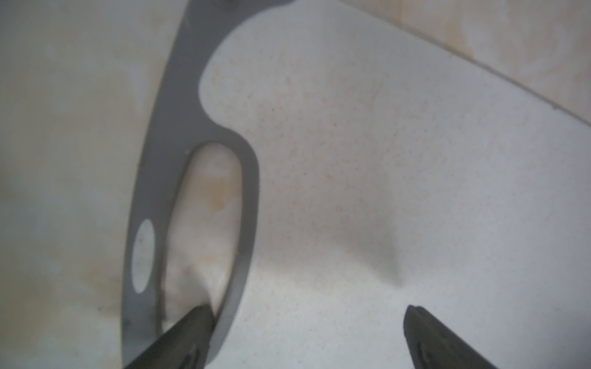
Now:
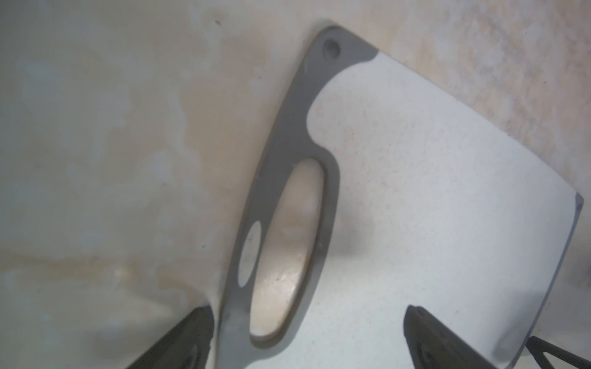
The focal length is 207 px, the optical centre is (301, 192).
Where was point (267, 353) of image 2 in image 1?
out of view
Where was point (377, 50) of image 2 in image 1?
out of view
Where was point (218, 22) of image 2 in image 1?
out of view
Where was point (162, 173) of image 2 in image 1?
out of view
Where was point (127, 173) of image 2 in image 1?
out of view
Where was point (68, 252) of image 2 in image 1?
out of view
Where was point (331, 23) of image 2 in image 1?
out of view
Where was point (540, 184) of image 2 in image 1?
out of view
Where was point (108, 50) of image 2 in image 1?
out of view
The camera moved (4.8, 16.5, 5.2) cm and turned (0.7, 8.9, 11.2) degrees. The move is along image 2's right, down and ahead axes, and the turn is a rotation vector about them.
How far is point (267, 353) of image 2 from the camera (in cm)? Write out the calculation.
Same point in image 1: out of view, so can't triangulate
Depth ≈ 10.5 cm
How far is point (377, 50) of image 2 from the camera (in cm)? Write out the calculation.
Same point in image 1: out of view, so can't triangulate
Depth ≈ 9.6 cm
